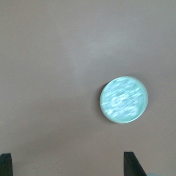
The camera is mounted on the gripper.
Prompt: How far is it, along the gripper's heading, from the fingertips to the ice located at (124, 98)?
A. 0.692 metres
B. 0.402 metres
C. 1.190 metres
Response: B. 0.402 metres

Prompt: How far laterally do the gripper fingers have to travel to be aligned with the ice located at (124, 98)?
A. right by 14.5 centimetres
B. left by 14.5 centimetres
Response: A. right by 14.5 centimetres

